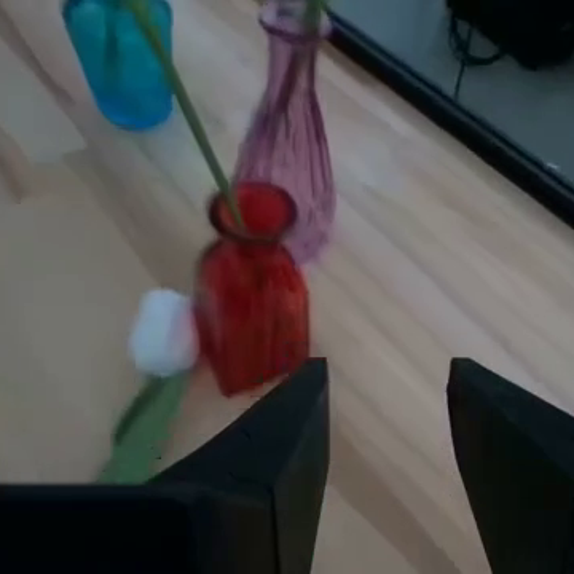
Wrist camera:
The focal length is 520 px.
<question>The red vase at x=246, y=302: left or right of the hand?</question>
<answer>left</answer>
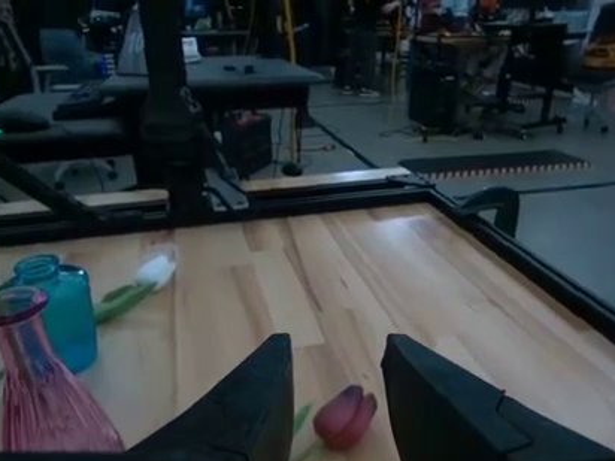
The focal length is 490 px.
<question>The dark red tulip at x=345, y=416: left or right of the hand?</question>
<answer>right</answer>
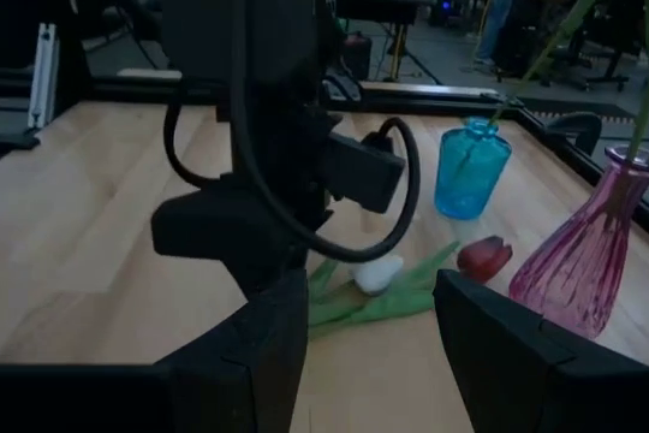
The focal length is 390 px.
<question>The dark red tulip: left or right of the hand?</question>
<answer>right</answer>
